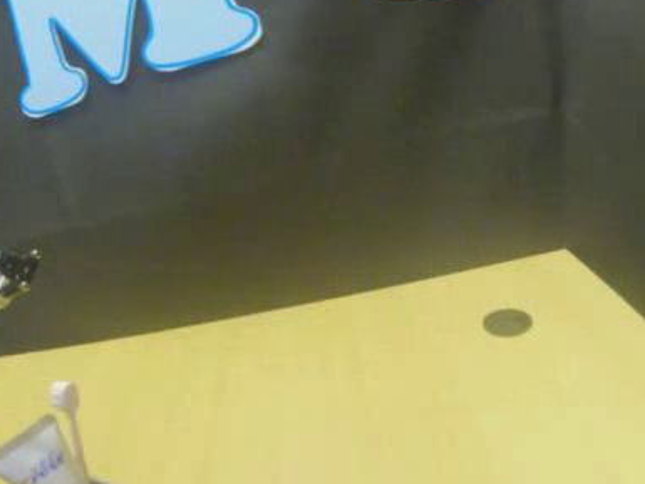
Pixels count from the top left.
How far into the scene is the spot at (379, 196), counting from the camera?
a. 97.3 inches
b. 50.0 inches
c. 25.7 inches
c
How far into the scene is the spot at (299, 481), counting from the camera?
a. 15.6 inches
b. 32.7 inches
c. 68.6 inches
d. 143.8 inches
a
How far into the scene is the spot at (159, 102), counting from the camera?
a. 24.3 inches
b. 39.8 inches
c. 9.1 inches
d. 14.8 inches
a
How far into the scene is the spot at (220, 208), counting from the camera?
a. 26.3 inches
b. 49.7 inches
a
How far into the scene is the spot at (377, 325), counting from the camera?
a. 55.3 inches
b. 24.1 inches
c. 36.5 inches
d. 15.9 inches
b
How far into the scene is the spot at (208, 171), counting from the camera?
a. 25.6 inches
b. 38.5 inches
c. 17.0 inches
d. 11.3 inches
a
